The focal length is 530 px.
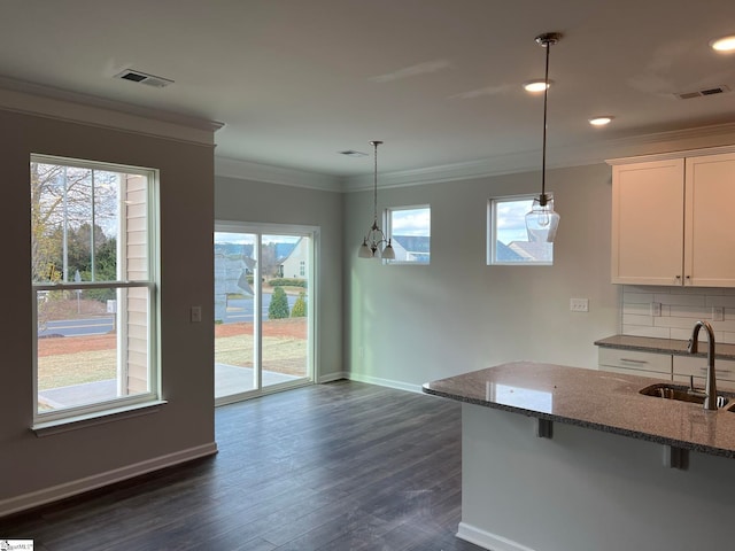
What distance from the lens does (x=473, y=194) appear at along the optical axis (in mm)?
5641

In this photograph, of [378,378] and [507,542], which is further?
[378,378]

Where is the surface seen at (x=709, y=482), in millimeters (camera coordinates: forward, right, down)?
(2168, 1395, 846)

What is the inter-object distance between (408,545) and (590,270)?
10.1 ft

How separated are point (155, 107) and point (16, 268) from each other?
4.49ft

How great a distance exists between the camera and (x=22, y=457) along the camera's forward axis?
10.6ft

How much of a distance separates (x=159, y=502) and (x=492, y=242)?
12.7 feet

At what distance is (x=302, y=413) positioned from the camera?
5.32 m

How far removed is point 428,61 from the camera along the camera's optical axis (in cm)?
278

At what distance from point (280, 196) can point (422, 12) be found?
162 inches

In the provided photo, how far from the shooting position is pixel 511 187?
17.5ft

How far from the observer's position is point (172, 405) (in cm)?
396

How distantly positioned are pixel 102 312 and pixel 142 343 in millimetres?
363

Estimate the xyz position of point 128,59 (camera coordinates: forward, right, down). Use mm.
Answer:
(2771, -1250, -1130)

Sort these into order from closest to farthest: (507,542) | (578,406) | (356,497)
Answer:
(578,406), (507,542), (356,497)

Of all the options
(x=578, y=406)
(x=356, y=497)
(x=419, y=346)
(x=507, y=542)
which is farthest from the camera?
(x=419, y=346)

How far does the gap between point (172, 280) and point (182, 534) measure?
1775 mm

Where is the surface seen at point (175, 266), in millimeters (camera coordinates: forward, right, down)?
(3963, -1436, -64)

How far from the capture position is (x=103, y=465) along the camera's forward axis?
3.57m

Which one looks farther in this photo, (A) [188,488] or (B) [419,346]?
(B) [419,346]

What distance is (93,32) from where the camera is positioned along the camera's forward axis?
2447mm

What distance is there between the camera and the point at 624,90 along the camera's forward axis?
3.21 meters

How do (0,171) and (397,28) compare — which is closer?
(397,28)
